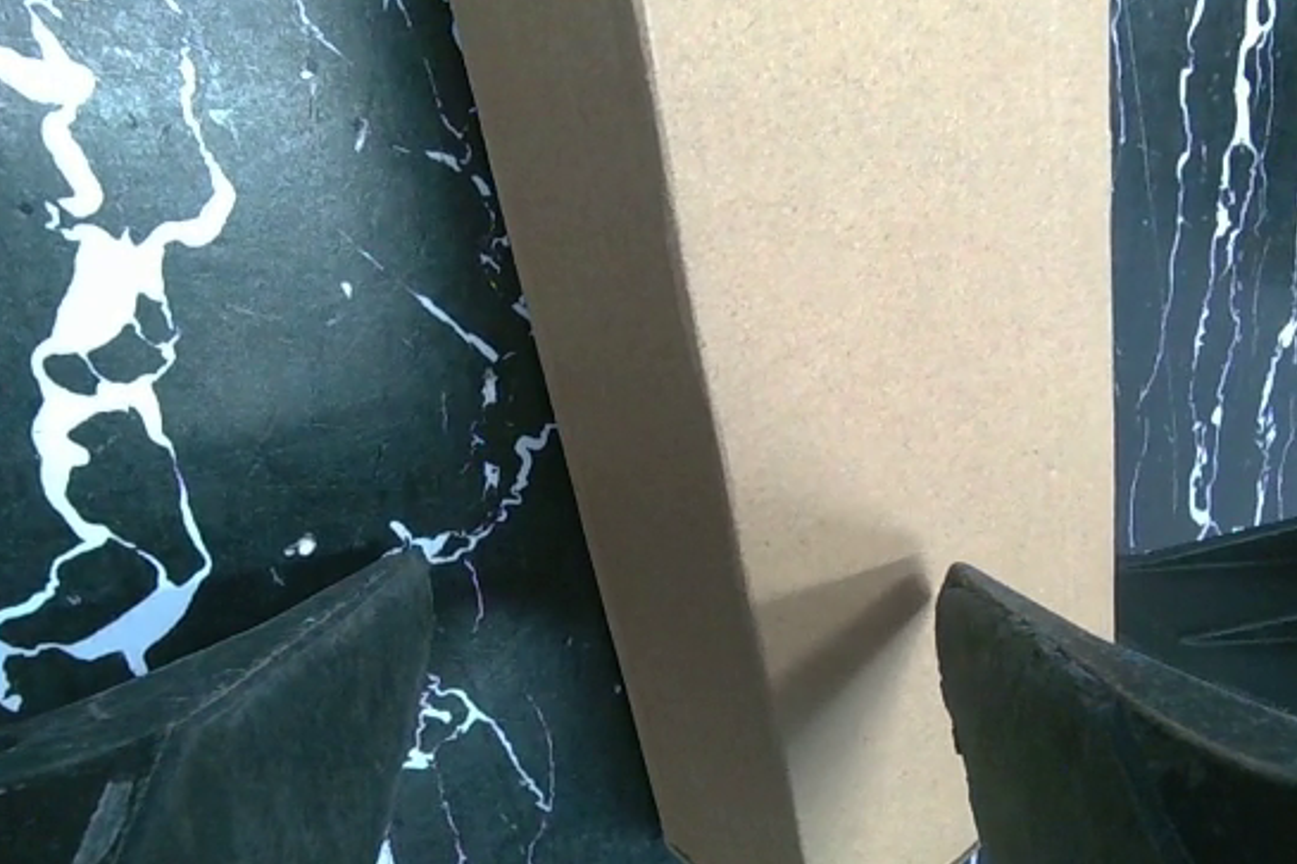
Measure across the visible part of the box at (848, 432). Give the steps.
Actual size ≈ 10.1 cm
Endpoints: (563, 436), (1110, 430)
Apparent size = √((1110 − 563)² + (436 − 430)²) = 547 px
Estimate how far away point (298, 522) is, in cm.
14.0
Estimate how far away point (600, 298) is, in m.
0.130
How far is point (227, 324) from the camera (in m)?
0.128
